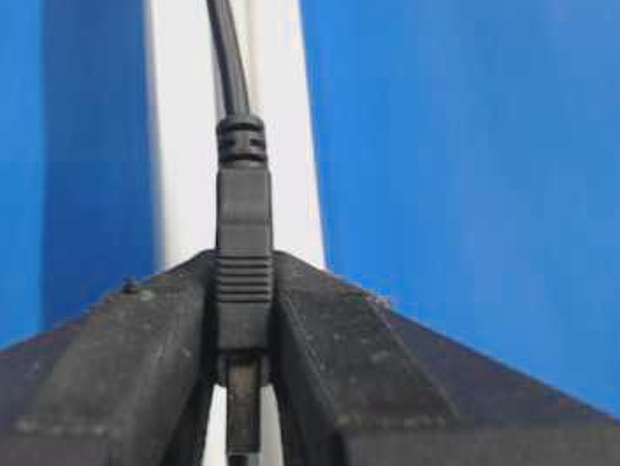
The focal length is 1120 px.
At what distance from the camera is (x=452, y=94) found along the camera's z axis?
259 millimetres

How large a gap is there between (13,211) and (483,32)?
0.118 meters

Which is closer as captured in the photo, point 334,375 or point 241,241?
point 334,375

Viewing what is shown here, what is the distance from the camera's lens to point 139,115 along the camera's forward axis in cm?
24.0

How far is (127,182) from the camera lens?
0.765ft

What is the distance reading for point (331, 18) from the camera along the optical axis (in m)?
0.261

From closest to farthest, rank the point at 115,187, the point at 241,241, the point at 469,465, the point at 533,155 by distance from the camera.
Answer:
the point at 469,465
the point at 241,241
the point at 115,187
the point at 533,155

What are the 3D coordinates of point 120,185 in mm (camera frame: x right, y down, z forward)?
(-40, -10, 233)

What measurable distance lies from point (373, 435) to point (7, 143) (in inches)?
6.82

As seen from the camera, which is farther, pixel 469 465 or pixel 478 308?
pixel 478 308

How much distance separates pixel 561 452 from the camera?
0.074 metres

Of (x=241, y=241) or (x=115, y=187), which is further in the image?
(x=115, y=187)

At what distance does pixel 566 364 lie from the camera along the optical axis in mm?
236

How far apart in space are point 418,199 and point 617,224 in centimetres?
4.5

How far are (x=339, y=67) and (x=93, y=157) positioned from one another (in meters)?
0.061

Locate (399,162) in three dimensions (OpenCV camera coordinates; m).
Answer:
(0.020, -0.016, 0.249)

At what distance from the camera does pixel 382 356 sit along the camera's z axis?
0.320ft

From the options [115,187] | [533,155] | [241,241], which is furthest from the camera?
[533,155]

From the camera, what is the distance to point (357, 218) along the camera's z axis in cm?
24.1

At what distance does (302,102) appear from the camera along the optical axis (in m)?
0.230

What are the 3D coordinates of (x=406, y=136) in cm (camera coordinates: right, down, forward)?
(2.1, -2.2, 25.2)
